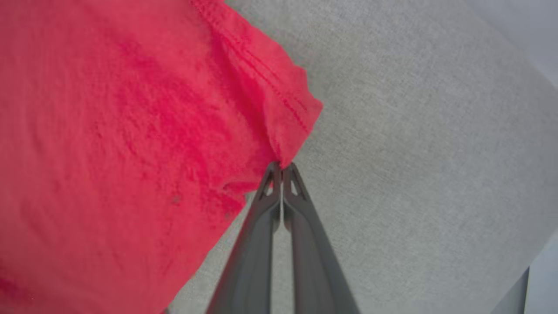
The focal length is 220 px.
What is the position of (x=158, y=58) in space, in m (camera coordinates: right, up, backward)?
(-0.082, 0.066, -0.145)

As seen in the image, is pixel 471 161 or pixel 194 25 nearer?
pixel 194 25

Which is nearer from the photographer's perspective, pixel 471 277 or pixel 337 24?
pixel 337 24

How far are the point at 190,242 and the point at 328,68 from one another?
17.5 centimetres

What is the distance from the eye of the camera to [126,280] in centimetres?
17.8

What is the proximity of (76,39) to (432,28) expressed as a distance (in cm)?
26.0

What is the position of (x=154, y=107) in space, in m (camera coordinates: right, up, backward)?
(-0.088, 0.033, -0.151)

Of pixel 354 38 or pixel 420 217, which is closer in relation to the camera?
pixel 354 38

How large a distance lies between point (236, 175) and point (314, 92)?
8.4 cm

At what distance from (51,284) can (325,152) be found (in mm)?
259

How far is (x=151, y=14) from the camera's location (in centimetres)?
13.7

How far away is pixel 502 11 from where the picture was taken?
17.1 centimetres

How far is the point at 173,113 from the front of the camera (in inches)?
6.03

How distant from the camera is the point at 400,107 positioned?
16.7cm

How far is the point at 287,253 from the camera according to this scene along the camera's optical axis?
7.16 inches

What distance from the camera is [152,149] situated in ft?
0.514

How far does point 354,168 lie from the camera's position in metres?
0.171

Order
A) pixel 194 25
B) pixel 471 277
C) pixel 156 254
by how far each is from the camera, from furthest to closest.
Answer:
1. pixel 471 277
2. pixel 156 254
3. pixel 194 25

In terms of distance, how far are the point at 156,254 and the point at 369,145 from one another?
197 mm

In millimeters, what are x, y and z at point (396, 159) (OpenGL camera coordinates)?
(99, -4, -174)

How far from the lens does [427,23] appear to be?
0.161 meters

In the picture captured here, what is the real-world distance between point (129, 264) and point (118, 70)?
15.5 cm

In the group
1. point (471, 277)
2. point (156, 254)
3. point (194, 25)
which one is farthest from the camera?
point (471, 277)
